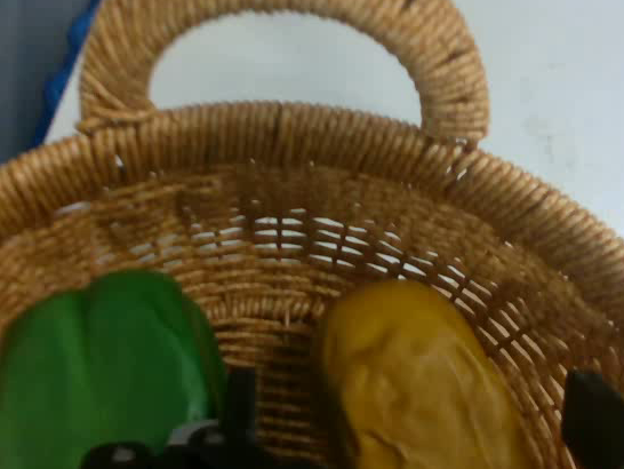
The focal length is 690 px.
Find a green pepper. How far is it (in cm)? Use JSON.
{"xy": [98, 380], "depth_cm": 18.4}
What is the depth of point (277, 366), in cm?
24.5
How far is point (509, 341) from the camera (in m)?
0.23
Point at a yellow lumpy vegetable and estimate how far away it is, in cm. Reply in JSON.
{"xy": [417, 384], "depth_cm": 18.7}
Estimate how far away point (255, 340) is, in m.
0.25
